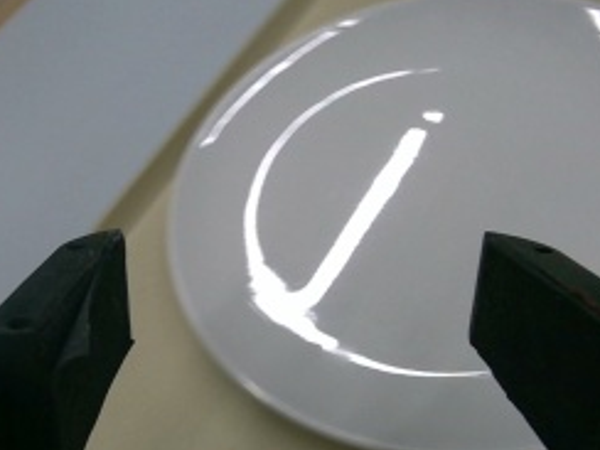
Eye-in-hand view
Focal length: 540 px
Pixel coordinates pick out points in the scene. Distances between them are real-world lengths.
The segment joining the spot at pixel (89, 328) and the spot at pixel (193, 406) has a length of 117 mm.
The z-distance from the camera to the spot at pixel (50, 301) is 71 mm.
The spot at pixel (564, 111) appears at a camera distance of 218 mm.
